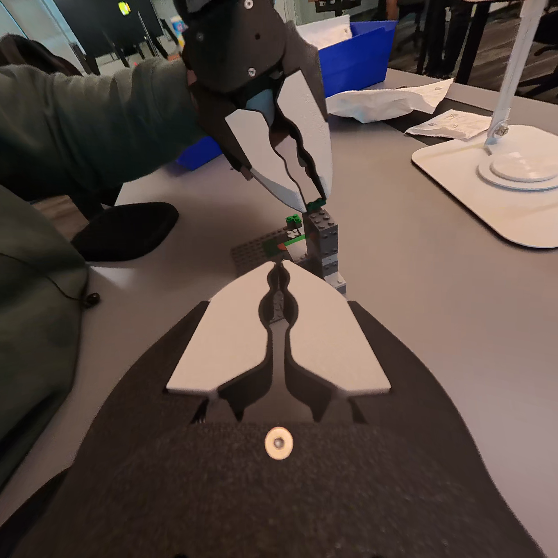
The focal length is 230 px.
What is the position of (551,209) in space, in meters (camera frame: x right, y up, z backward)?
(0.274, 0.070, -0.235)

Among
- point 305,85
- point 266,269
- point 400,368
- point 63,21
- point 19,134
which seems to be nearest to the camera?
point 400,368

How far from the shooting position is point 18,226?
0.255 meters

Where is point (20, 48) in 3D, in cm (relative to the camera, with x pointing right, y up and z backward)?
(-103.4, 92.0, -93.7)

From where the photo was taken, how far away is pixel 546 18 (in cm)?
133.6

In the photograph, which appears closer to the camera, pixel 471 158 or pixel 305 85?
pixel 305 85

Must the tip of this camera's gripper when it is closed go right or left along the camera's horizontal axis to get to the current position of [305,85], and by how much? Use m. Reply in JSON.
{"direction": "right", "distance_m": 0.020}

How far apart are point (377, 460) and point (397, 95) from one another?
0.517 metres

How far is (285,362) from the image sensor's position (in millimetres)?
77

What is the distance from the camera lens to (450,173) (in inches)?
12.00

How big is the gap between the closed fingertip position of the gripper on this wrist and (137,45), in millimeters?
6194

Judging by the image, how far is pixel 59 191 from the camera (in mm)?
329

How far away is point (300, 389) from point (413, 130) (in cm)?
48.0

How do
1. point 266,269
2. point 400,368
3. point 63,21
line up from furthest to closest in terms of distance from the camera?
1. point 63,21
2. point 266,269
3. point 400,368

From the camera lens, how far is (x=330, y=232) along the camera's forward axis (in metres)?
0.189

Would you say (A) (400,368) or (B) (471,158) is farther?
(B) (471,158)

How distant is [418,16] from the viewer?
9.672 ft

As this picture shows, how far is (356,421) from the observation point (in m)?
0.059

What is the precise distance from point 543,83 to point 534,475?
2.532m

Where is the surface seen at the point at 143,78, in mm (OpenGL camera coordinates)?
(-147, 216, -253)

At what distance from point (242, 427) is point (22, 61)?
5.040ft

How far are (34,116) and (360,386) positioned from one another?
42.1 centimetres

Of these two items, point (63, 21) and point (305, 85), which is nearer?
point (305, 85)

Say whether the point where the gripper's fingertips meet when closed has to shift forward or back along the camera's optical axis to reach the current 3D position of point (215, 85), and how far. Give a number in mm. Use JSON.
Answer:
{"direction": "forward", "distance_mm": 26}

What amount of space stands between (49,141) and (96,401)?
30.4 cm

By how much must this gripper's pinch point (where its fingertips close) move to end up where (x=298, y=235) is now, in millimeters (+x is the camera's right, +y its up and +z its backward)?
(24, 45, -145)

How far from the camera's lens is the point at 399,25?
3588 millimetres
